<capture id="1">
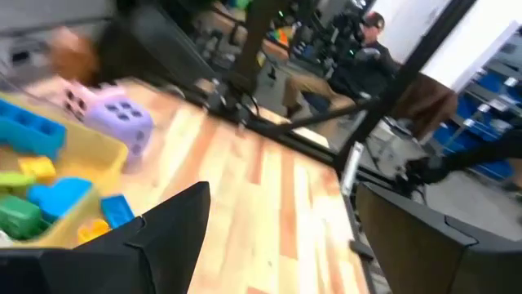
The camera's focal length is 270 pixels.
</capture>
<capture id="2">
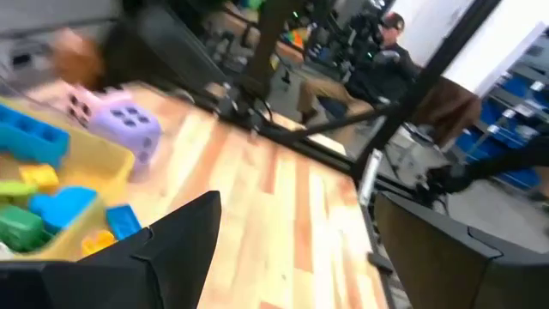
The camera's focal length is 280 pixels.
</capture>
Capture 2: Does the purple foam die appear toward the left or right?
left
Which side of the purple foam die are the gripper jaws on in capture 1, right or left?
right
